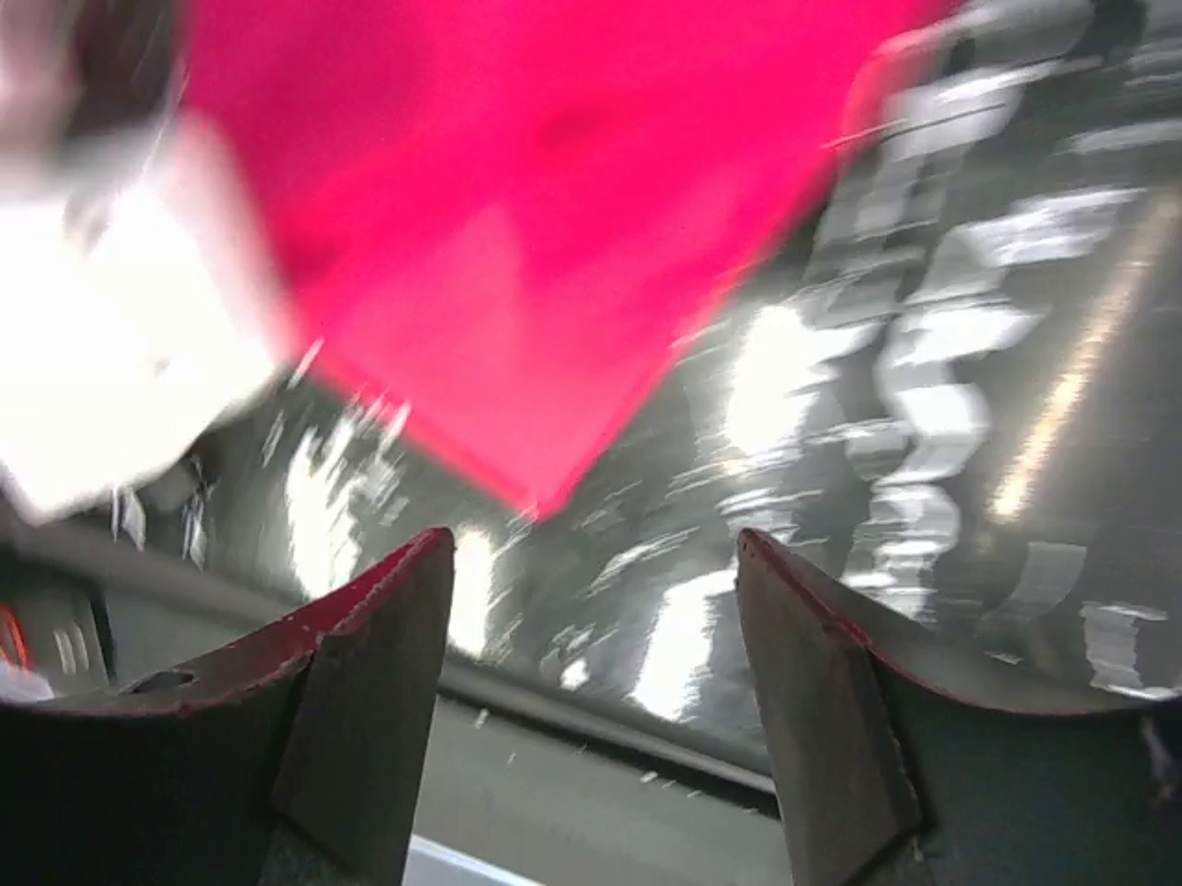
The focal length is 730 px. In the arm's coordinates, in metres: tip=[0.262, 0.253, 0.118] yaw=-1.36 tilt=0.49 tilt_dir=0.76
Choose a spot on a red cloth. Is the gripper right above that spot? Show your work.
Red cloth: pixel (514, 192)
Where the gripper would land: (680, 368)
Gap right in the image ≈ -0.055 m
Gap up in the image ≈ 0.056 m
Image right, in the arm's axes = (cos(yaw), sin(yaw)) = (cos(-1.36), sin(-1.36)) = (0.209, -0.978)
Image up, in the arm's axes = (-sin(yaw), cos(yaw)) = (0.978, 0.209)
Move = gap right · image right + gap up · image up = -0.055 · (0.209, -0.978) + 0.056 · (0.978, 0.209) = (0.043, 0.065) m
Target = tip + move = (0.262, 0.253) + (0.043, 0.065) = (0.305, 0.318) m
Length of the move = √(0.043² + 0.065²) = 0.078 m
Lined up (within 0.02 m)? 0.078 ≥ 0.02, so no
